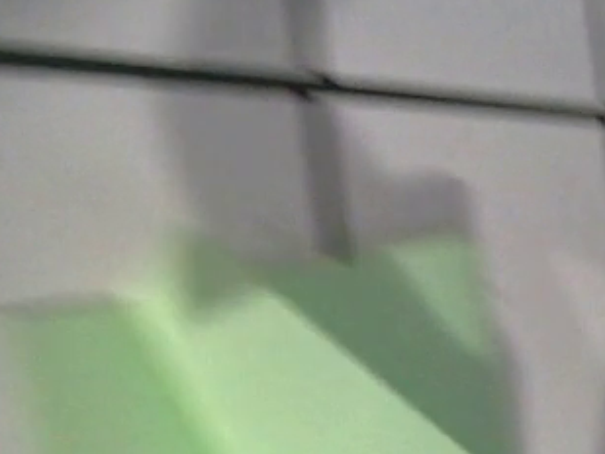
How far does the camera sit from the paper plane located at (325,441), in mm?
139 mm.
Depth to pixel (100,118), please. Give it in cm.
12.5 cm.
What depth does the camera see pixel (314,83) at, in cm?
15.1 cm.
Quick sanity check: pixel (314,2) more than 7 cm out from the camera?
Yes.
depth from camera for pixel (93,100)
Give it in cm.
12.5 cm.
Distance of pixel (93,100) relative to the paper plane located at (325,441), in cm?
7.0 cm.
